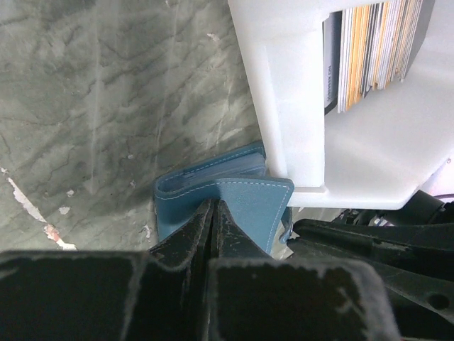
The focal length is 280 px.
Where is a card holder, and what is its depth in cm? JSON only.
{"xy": [232, 177], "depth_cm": 14.2}
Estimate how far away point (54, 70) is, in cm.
9.1
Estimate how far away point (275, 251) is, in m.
0.28
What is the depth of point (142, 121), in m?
0.12
